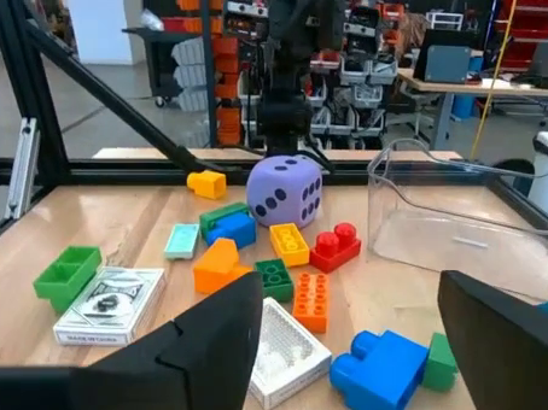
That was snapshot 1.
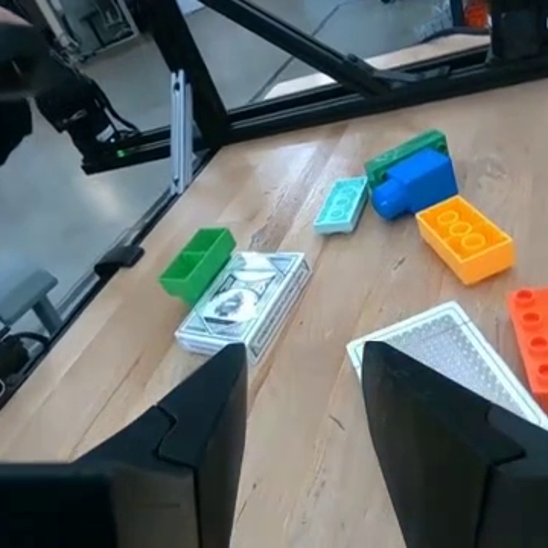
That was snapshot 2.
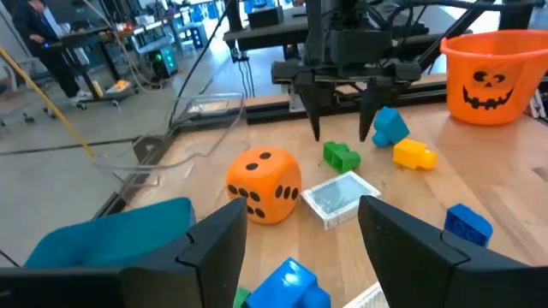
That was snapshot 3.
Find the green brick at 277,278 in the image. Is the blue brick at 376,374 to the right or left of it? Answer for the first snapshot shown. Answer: right
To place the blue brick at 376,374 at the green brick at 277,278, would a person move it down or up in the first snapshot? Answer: up
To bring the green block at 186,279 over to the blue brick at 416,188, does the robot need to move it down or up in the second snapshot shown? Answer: up
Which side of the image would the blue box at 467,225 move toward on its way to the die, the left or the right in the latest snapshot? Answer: left
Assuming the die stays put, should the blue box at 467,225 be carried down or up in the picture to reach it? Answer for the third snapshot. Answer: up
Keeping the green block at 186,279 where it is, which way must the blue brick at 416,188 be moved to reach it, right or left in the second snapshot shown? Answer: left
